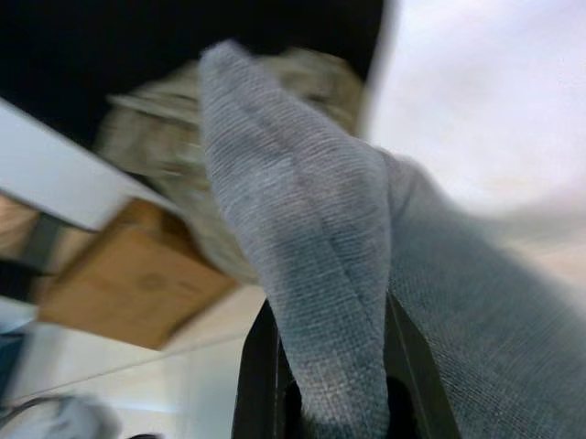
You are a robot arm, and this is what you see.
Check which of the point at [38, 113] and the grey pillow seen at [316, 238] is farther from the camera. The point at [38, 113].
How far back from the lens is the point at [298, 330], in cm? Around 7 cm.
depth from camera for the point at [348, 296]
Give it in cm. Around 6 cm.
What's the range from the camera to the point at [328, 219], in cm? Around 7 cm.
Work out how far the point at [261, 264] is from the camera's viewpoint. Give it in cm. Around 7 cm.
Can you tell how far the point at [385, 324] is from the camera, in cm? Around 7 cm.
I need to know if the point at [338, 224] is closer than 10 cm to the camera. Yes.
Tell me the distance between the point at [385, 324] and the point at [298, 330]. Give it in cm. Around 2 cm.
